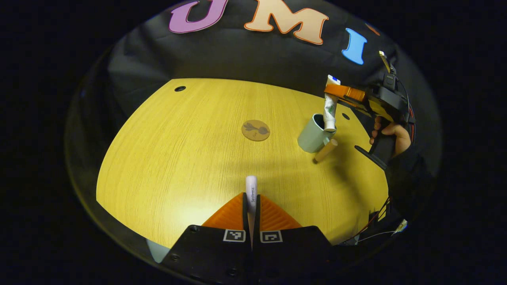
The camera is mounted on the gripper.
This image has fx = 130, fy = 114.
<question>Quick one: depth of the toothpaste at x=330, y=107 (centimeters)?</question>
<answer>Approximately 22.3 centimeters.</answer>
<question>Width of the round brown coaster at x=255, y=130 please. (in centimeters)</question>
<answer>Somewhere near 8.2 centimeters.</answer>
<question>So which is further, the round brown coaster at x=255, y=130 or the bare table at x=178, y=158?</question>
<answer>My answer is the round brown coaster.</answer>
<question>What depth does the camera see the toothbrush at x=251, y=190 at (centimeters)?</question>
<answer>13.8 centimeters.</answer>
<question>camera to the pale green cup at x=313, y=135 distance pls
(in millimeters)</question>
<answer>279 millimeters.</answer>
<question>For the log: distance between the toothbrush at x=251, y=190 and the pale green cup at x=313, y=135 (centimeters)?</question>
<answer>The distance is about 22.0 centimeters.</answer>
